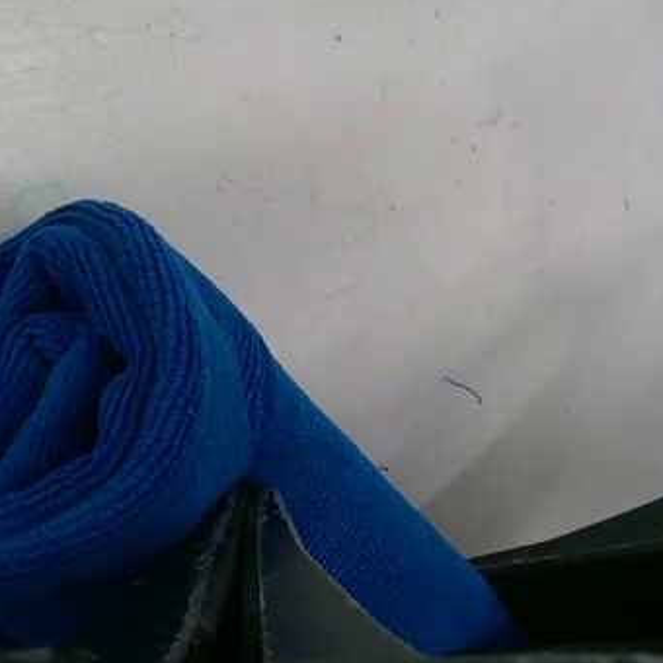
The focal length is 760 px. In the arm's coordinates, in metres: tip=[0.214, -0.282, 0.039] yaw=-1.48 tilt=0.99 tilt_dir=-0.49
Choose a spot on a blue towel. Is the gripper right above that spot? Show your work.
Blue towel: at (59, 420)
Where the gripper would land: (159, 471)
Gap right in the image ≈ -0.035 m
Gap up in the image ≈ 0.018 m
Image right, in the arm's axes = (cos(yaw), sin(yaw)) = (cos(-1.48), sin(-1.48)) = (0.091, -0.996)
Image up, in the arm's axes = (-sin(yaw), cos(yaw)) = (0.996, 0.091)
Move = gap right × image right + gap up × image up = -0.035 × (0.091, -0.996) + 0.018 × (0.996, 0.091) = (0.015, 0.036) m
New position = tip + move = (0.214, -0.282) + (0.015, 0.036) = (0.229, -0.246) m
Distance to move = √(0.015² + 0.036²) = 0.039 m
Lined up (within 0.02 m)? 0.039 ≥ 0.02, so no
